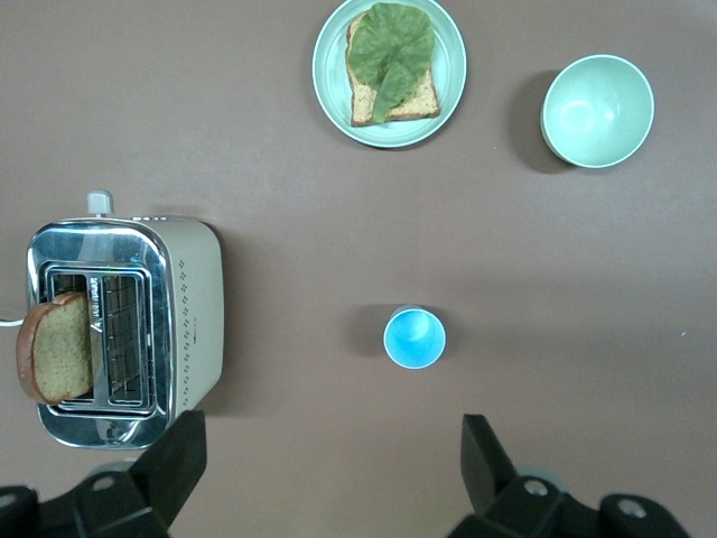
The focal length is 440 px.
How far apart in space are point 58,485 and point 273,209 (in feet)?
1.80

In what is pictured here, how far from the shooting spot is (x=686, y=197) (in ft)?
1.95

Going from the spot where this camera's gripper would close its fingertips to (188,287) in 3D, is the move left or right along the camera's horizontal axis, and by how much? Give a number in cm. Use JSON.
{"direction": "left", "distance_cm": 18.5}

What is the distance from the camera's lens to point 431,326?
59.1 centimetres

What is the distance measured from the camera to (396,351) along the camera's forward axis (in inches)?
22.94

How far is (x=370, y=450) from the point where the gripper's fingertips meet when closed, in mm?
531

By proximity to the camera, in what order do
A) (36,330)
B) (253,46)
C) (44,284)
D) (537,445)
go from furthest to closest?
(537,445) → (253,46) → (44,284) → (36,330)

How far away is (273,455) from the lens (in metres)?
0.66

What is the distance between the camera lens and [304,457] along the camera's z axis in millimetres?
658

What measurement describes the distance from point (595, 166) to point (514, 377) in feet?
1.01

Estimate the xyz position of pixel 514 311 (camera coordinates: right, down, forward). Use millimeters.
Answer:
(219, 53, 621)

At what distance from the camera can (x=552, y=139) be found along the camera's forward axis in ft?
1.86

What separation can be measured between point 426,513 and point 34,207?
0.74m

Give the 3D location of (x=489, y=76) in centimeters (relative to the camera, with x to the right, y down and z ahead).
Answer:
(17.1, -26.5, 58.0)

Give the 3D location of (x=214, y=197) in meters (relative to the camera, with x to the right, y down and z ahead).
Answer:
(-0.207, -0.107, 0.609)

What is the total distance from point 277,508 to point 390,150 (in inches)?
22.25

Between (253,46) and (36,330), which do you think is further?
(253,46)

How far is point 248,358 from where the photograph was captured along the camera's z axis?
639mm

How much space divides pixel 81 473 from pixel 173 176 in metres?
0.48

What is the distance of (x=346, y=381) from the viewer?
0.64m

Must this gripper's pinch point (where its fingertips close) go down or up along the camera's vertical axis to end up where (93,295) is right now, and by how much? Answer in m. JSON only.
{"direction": "up", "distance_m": 0.040}

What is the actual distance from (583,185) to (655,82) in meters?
0.16

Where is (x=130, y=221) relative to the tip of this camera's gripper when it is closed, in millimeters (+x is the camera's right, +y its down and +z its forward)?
(-229, -116, 281)

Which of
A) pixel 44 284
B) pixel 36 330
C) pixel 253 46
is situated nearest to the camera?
pixel 36 330

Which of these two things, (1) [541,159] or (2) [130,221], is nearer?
(2) [130,221]

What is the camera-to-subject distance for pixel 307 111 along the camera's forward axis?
591 mm
